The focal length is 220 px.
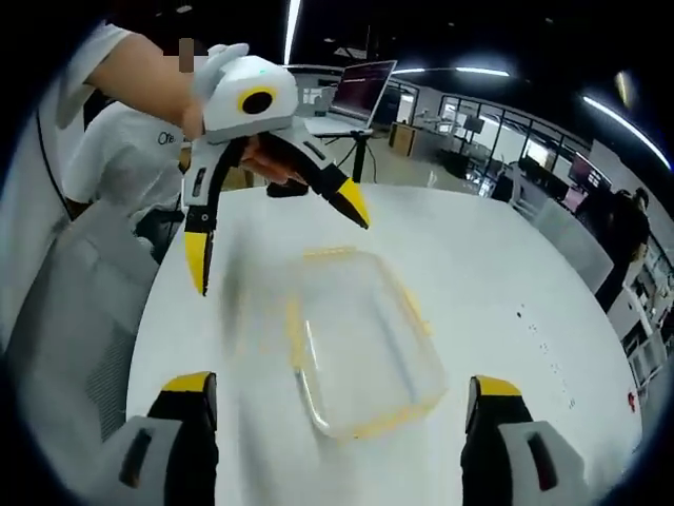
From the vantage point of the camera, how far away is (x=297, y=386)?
0.653 feet

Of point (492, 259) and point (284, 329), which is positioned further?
point (492, 259)

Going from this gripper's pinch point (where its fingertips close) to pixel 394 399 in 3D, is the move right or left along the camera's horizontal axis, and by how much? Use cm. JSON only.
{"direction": "right", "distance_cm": 4.7}

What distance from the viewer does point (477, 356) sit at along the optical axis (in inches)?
9.26

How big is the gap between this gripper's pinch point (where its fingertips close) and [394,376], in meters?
0.118

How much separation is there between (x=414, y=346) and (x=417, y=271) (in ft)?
0.459

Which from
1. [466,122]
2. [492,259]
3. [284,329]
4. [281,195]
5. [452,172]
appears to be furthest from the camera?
[452,172]

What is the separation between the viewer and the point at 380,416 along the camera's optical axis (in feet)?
0.596

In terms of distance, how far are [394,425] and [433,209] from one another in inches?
20.59

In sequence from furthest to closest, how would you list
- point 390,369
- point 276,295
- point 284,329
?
1. point 276,295
2. point 284,329
3. point 390,369

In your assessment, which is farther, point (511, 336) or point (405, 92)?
point (405, 92)

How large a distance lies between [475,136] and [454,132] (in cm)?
53.6

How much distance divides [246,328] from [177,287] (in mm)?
141

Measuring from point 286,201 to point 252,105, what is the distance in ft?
1.173

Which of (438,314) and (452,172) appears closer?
(438,314)

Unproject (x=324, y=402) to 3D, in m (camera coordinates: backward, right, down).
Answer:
(-0.190, -0.013, 0.130)

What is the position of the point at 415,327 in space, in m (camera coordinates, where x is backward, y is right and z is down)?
(-0.267, 0.100, 0.075)

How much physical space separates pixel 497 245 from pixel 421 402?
462 millimetres

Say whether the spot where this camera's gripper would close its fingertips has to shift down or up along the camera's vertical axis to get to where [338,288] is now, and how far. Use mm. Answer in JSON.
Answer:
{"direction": "up", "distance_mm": 29}

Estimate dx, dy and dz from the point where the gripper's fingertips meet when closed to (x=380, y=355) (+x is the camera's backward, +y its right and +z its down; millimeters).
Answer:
(-107, 37, 42)

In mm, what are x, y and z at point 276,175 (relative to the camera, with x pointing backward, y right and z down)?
(-227, -69, -105)

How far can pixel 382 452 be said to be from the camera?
15.3 centimetres

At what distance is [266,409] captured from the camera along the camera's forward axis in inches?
6.92

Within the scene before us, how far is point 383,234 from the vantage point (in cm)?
41.5

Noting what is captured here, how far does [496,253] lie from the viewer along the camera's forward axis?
0.428 metres

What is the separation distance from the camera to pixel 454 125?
389.4 centimetres

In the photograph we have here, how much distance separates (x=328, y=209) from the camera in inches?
18.41
